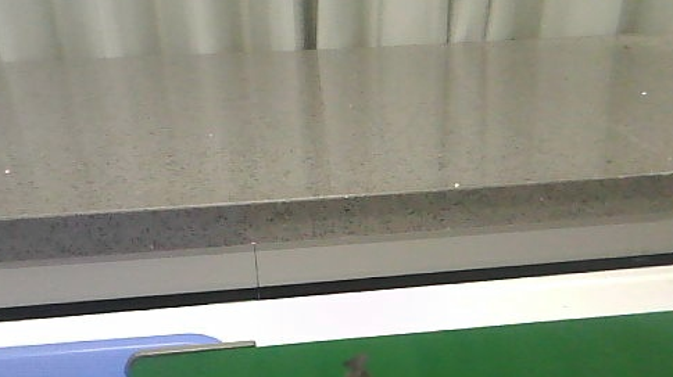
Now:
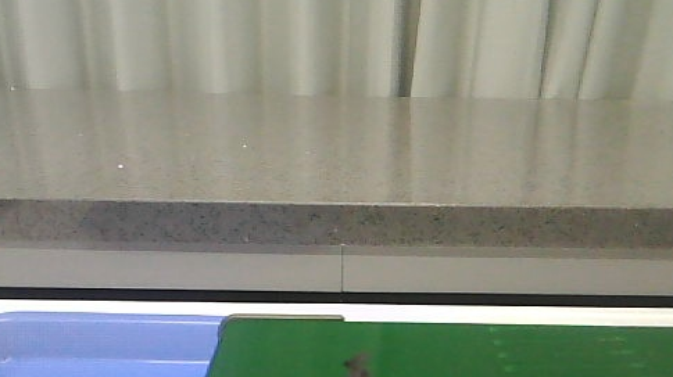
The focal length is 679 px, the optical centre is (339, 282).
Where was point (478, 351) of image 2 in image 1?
[390, 369]
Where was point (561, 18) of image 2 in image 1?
out of view
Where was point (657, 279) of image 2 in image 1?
[565, 247]
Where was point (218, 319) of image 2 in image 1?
[125, 347]
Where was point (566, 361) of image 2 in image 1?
[475, 372]
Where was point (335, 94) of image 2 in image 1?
[238, 51]
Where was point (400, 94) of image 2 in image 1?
[306, 47]
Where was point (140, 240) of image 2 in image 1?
[37, 257]
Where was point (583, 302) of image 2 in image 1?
[497, 275]
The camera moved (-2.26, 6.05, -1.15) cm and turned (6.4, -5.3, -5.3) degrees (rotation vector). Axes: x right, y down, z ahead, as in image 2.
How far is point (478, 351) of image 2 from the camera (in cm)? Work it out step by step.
Same point in image 1: (390, 369)
Lens distortion: small
Without the rotation = (390, 369) rotated by (-6.4, 5.3, 5.3) degrees = (443, 456)
Shift in y = 456 − 351 = 105 px
Pixels from centre = 456 − 282 = 174 px
Depth = (focal length × move down − pixels from centre × move ahead) / shift = (679 × 6.05 − 174 × (-1.15)) / 105 = (4107.95 − (-200.1)) / 105 = 4308.05 / 105 = 41.0 cm
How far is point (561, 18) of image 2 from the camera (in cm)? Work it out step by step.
Same point in image 1: out of view, so can't triangulate
Estimated depth ≈ 105.4 cm
